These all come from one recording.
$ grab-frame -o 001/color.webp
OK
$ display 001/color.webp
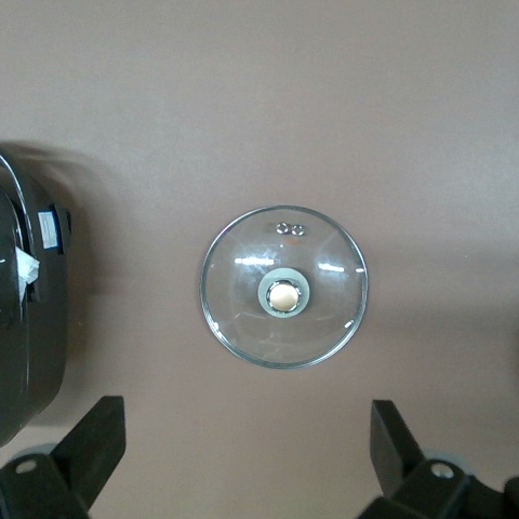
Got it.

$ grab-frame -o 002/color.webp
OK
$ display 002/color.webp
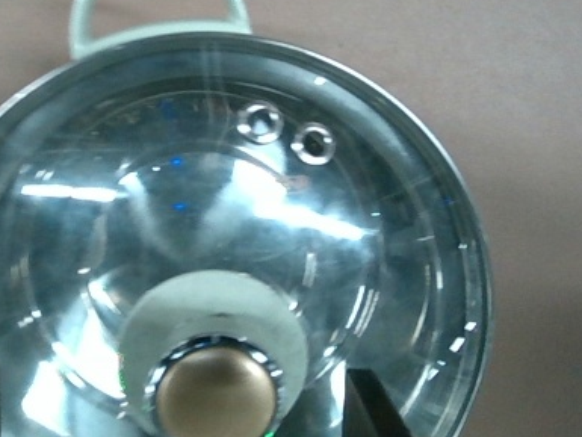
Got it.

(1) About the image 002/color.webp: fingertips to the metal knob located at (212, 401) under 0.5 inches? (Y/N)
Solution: N
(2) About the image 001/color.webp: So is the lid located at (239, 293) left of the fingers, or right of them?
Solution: left
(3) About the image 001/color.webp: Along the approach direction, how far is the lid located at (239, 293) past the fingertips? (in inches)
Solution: 17
